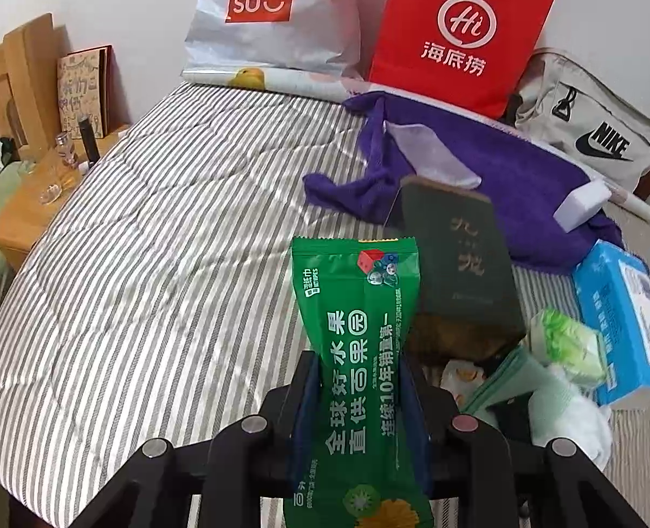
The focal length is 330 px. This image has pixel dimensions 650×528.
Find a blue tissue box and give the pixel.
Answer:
[629,323]

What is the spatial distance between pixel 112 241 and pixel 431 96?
46.8cm

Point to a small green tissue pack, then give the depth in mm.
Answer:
(569, 345), 206 mm

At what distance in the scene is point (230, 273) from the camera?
237 millimetres

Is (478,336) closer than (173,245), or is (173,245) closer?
(478,336)

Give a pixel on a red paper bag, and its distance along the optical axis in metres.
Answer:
[458,20], 0.346 metres

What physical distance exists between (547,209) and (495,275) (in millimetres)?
251

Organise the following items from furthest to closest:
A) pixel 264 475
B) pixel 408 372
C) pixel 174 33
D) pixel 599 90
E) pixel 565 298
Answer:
pixel 174 33 → pixel 599 90 → pixel 565 298 → pixel 408 372 → pixel 264 475

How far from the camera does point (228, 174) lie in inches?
11.96

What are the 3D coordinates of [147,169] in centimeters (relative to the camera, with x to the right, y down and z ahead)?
(-18.1, -9.6, 29.4)

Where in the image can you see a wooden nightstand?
(37, 204)

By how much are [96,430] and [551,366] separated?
306mm

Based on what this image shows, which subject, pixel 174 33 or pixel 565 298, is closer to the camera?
pixel 565 298

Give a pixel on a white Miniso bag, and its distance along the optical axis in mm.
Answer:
(275, 9), 322 mm

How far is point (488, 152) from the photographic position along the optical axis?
39.4 centimetres

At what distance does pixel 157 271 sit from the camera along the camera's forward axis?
227 mm

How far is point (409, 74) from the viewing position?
0.433 m

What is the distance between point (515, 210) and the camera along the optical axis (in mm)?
327

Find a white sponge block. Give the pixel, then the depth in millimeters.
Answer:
[583,204], 288 millimeters

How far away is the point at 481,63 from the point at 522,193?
0.215 meters

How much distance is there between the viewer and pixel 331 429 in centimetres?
10.6

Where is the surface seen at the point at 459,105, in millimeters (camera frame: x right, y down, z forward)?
(206, -254, 452)

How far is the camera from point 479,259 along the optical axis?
7.55 inches
